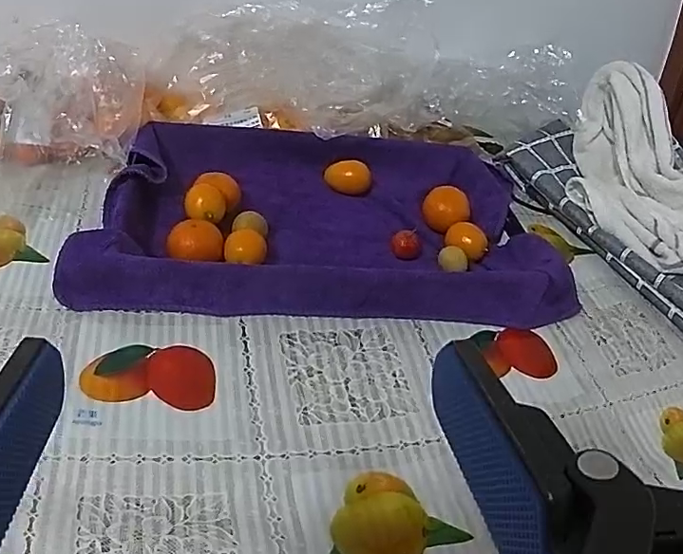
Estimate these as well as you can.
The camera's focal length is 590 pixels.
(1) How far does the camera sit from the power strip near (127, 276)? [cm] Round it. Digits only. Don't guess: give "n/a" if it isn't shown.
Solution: n/a
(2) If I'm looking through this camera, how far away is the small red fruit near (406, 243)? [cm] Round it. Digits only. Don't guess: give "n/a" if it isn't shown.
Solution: 47
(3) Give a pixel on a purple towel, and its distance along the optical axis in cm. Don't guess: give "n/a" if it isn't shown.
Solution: (315, 286), 40 cm
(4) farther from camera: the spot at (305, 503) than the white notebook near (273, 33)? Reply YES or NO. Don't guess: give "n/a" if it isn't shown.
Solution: n/a
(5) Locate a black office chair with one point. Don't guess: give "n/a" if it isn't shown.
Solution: n/a
